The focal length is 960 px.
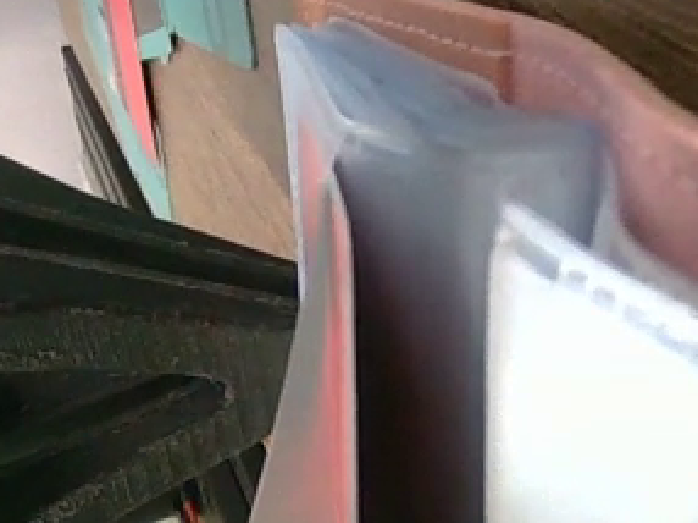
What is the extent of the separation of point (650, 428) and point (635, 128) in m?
0.022

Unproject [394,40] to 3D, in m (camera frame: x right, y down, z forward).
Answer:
(0.005, -0.025, 0.111)

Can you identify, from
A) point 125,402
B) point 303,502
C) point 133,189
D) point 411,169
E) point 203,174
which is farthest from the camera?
point 133,189

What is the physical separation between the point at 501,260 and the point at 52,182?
7.9 centimetres

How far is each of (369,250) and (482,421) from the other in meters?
0.021

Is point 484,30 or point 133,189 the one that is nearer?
point 484,30

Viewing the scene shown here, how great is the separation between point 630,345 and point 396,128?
0.033 m

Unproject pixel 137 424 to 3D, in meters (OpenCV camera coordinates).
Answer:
(-0.030, 0.023, 0.135)

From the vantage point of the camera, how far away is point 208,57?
0.683 feet

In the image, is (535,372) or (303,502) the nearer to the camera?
(535,372)

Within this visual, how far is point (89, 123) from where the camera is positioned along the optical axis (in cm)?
53.3

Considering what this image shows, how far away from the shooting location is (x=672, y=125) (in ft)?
0.216

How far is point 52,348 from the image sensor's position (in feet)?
0.376

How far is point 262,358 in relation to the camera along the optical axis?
12.7 cm

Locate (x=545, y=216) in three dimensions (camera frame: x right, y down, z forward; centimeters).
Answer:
(1.5, -0.3, 7.5)

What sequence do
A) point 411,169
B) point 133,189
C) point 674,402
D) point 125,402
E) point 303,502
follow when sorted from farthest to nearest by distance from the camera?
point 133,189 > point 125,402 > point 303,502 > point 411,169 > point 674,402

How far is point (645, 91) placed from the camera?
0.232ft

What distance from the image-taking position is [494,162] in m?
0.077

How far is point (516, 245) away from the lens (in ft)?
0.244

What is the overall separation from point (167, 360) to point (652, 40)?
75 millimetres

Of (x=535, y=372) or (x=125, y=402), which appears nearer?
(x=535, y=372)

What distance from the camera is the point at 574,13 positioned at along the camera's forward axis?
3.10 inches

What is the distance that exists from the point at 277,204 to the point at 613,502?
124 mm
